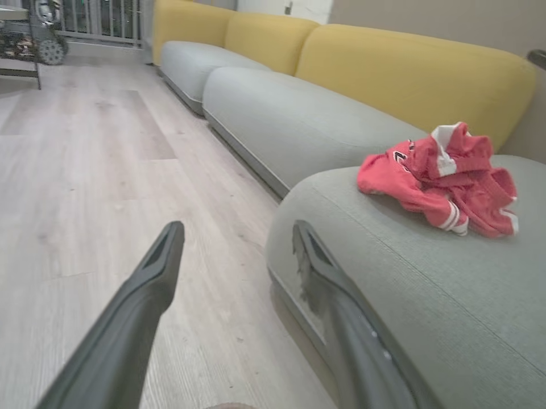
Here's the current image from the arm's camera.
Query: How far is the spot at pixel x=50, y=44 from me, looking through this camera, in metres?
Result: 2.19 m
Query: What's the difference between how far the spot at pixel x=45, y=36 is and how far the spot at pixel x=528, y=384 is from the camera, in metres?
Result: 1.85 m
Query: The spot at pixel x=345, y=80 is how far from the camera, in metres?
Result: 1.49 m
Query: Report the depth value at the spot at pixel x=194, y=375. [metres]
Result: 0.53 m
